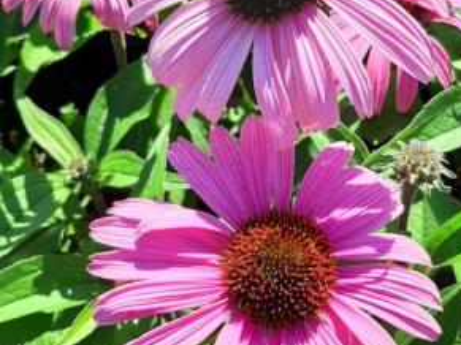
1. Quick check: width of the flower center disc at [279, 269]? Use a full sentence.
The real-world width of the flower center disc at [279, 269] is close to 34 mm.
2. What does the flower bud at [420, 165] measure lengthwise? Use a full sentence.
The real-world length of the flower bud at [420, 165] comes to approximately 20 mm.
